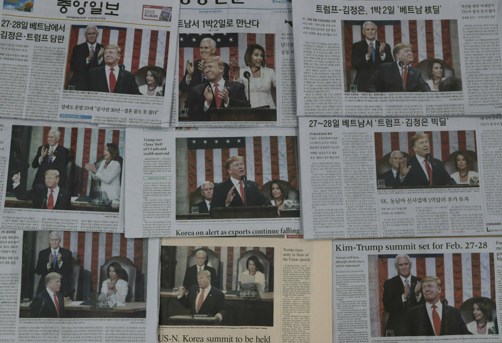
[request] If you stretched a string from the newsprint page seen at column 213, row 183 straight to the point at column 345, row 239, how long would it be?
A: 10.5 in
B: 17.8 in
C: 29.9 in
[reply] A
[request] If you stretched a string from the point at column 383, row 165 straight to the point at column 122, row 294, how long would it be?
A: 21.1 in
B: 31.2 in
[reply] A
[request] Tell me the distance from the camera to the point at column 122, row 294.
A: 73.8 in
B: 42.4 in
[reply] B
